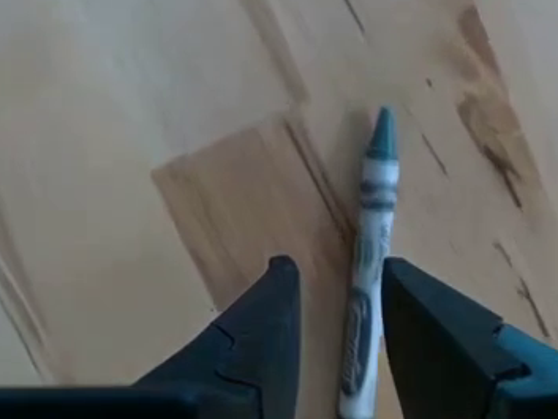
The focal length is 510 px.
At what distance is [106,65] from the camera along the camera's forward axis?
123 millimetres

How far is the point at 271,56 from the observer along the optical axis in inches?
4.76

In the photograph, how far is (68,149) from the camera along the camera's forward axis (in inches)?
5.01

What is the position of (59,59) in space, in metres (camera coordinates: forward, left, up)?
(0.123, 0.052, 0.036)

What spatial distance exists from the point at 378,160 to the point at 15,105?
0.089 metres

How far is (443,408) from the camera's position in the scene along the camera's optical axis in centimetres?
7.3

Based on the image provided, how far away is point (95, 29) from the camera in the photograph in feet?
0.397

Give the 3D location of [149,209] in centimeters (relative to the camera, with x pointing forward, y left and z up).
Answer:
(13.0, 3.2, 0.0)

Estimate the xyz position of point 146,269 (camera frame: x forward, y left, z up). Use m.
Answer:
(0.133, 0.034, -0.015)

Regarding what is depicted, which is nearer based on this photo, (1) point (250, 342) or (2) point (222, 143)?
(1) point (250, 342)

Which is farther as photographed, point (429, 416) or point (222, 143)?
point (222, 143)

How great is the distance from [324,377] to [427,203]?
2.10 inches

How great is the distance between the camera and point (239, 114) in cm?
12.4

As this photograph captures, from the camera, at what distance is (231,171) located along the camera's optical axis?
12.7 cm

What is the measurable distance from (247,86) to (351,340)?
0.224 feet

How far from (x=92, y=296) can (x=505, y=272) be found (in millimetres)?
106

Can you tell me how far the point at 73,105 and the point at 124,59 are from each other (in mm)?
17

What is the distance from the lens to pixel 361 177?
0.122 metres

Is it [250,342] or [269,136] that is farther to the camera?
[269,136]

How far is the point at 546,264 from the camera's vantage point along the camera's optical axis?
5.07 inches

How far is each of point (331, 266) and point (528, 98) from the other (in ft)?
0.208
